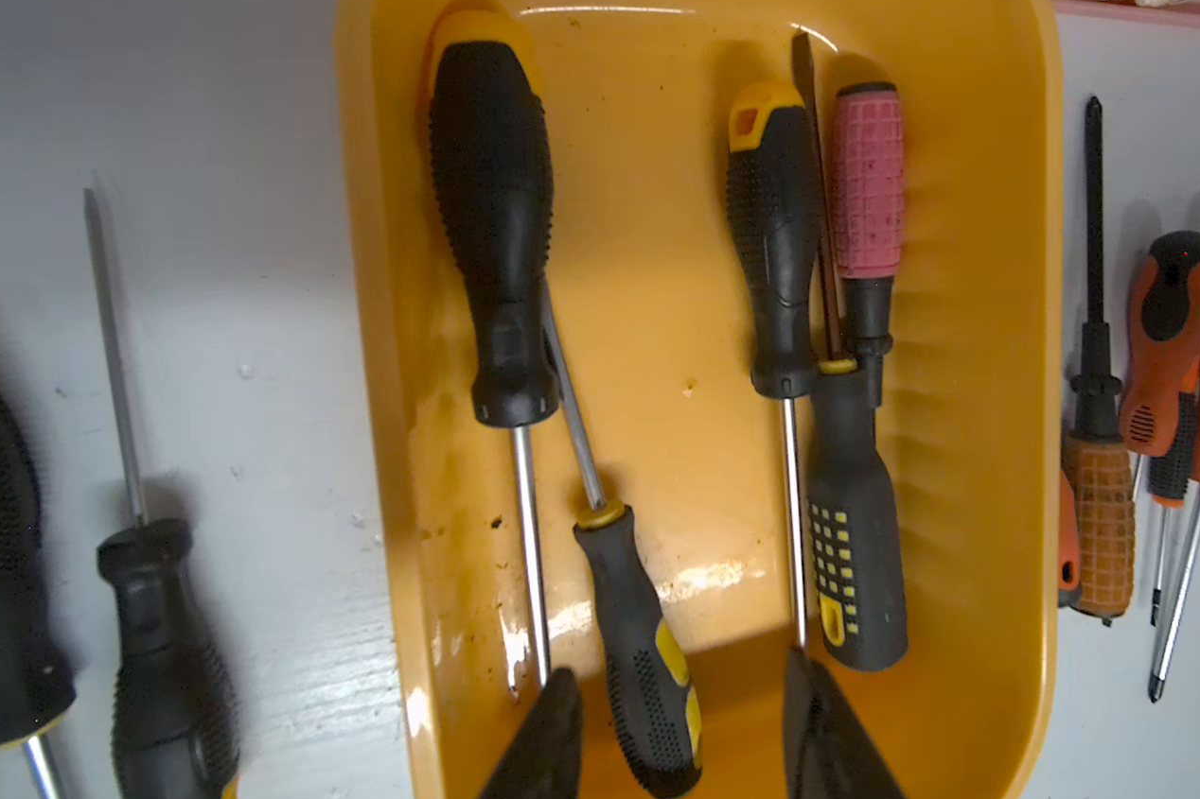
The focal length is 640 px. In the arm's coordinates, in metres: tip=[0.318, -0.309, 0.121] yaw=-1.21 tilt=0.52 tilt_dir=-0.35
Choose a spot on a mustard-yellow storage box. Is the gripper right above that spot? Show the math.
Mustard-yellow storage box: at (1011, 267)
Spot straight below the gripper: (565, 482)
Error right in the picture ~ 0.108 m
Error up in the picture ~ 0.060 m
Picture right, in the arm's axes = (cos(yaw), sin(yaw)) = (cos(-1.21), sin(-1.21)) = (0.353, -0.936)
Picture up, in the arm's axes = (-sin(yaw), cos(yaw)) = (0.936, 0.353)
Move = error right * picture right + error up * picture up = 0.108 * (0.353, -0.936) + 0.060 * (0.936, 0.353) = (0.094, -0.080) m
Target = tip + move = (0.318, -0.309) + (0.094, -0.080) = (0.412, -0.389) m
Length of the move = sqrt(0.094**2 + (-0.080)**2) = 0.123 m
Lined up (within 0.02 m)? 0.123 >= 0.02, so no
